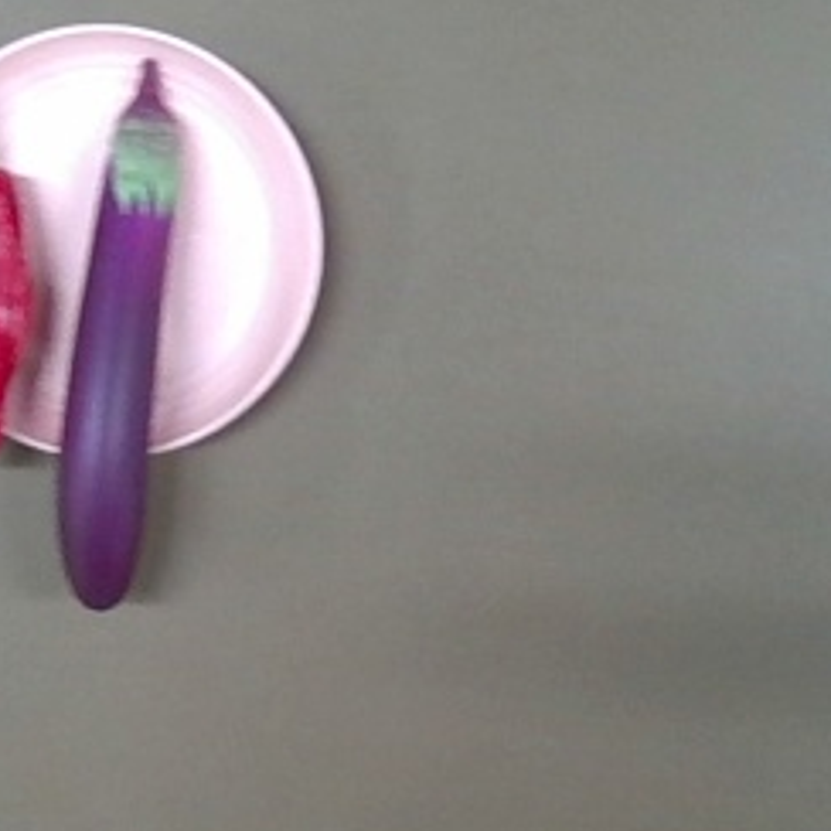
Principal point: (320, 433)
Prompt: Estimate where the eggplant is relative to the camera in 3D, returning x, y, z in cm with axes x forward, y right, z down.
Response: [58.3, -8.7, -6.6]

